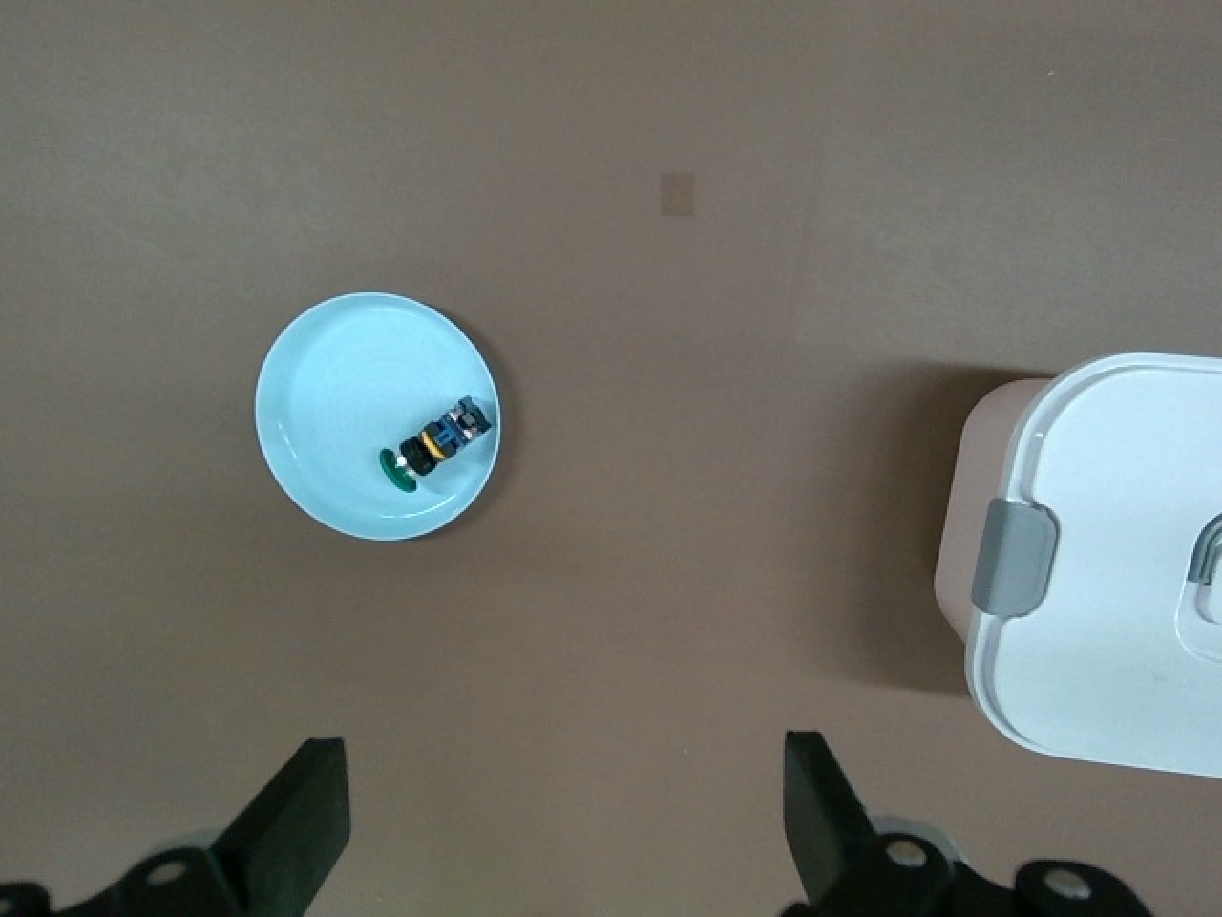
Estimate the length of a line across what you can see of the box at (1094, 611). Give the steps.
Real size ≈ 22.8 cm
Edge pixels: (1094, 363), (1094, 761)
Apparent size = 761 - 363 = 398 px
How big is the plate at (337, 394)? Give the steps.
Real size ≈ 18.6 cm
Edge pixels: (254, 416), (501, 416)
Apparent size = 501 - 254 = 247 px
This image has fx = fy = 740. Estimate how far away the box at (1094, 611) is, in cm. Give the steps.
Distance from the camera = focal length * real size / apparent size = 740 * 22.8 / 398 = 42.4 cm
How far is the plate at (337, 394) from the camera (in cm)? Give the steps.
Distance from the camera = focal length * real size / apparent size = 740 * 18.6 / 247 = 55.7 cm
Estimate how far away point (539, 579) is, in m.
0.583
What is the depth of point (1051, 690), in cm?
41.6
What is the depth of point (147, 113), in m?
0.533
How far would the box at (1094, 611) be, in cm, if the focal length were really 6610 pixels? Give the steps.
Distance from the camera = focal length * real size / apparent size = 6610 * 22.8 / 398 = 378.7 cm
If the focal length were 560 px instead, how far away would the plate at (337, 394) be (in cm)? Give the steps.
Distance from the camera = focal length * real size / apparent size = 560 * 18.6 / 247 = 42.2 cm
